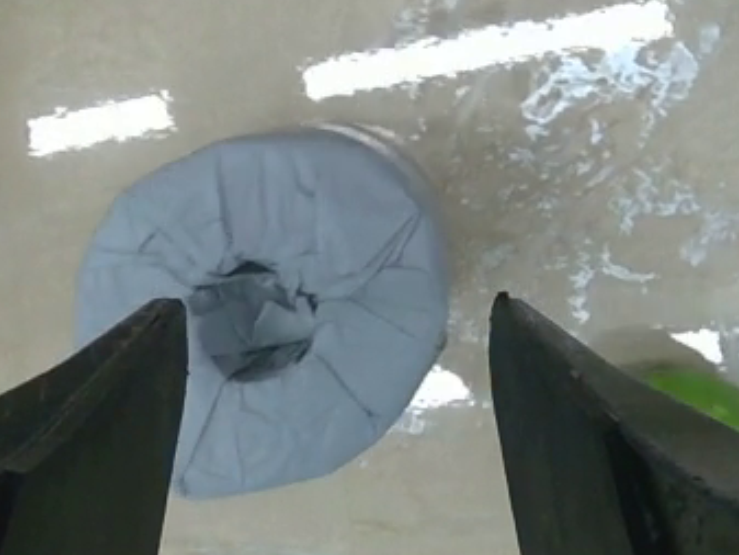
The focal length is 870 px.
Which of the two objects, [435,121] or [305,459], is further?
[435,121]

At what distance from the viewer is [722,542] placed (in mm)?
62

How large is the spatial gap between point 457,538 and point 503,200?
142mm

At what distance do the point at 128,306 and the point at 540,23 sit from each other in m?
0.192

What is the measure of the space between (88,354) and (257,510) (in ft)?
0.906

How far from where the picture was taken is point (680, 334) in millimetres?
347

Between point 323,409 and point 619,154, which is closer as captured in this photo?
point 323,409

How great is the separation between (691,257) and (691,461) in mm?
279

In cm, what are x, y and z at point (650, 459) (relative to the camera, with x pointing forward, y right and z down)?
(8.2, 2.6, 1.7)

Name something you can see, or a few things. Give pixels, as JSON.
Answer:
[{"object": "green fruit", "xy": [715, 406]}]

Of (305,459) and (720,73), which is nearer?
(305,459)

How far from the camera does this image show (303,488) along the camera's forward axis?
37.2 cm

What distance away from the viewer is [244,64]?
342 millimetres

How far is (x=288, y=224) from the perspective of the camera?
23.9 centimetres

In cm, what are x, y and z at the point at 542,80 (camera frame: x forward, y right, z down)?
(33.4, 6.7, -7.7)

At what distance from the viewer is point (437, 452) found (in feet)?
1.194

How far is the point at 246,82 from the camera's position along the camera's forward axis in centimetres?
34.3

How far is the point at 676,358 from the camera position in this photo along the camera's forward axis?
34.9 centimetres
